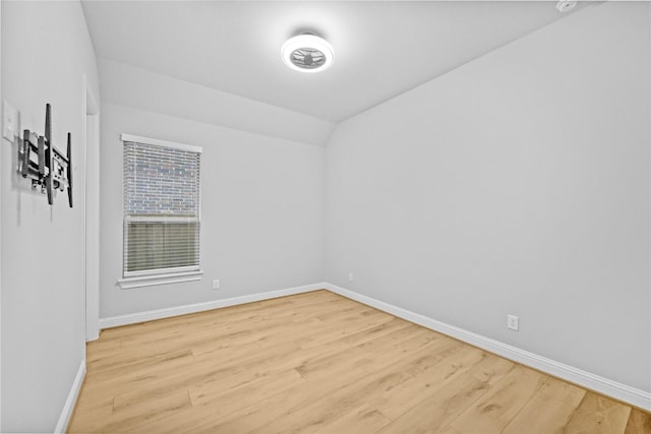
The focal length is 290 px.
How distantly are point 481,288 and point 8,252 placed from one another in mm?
3215

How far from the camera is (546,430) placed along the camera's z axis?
1.72m

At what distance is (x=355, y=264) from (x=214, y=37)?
3217 mm

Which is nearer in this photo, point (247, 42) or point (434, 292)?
point (247, 42)

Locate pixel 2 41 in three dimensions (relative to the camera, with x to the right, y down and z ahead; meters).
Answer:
(-1.08, -0.59, 0.96)

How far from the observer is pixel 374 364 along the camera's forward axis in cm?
244

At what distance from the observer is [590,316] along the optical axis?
215 cm

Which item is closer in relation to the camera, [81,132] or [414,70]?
[81,132]

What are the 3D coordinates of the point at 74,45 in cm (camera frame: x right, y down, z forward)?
(-166, -114, 190)

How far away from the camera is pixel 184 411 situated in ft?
6.00

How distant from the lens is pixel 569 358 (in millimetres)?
2236

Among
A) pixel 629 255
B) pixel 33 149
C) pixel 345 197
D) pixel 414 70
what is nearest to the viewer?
pixel 33 149

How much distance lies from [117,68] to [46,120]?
6.84 ft

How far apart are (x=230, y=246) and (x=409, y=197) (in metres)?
2.46

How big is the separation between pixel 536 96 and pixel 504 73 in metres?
0.38

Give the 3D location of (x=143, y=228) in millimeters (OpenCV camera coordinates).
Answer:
(-2133, 131, 3385)

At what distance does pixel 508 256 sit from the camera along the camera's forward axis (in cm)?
260

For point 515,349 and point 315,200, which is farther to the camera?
point 315,200

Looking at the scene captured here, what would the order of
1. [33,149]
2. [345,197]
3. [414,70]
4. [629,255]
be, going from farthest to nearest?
[345,197]
[414,70]
[629,255]
[33,149]

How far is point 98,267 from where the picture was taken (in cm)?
289

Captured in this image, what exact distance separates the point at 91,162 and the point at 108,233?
0.79m

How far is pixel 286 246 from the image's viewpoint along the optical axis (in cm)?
449

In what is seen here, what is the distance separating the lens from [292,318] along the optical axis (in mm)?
3498
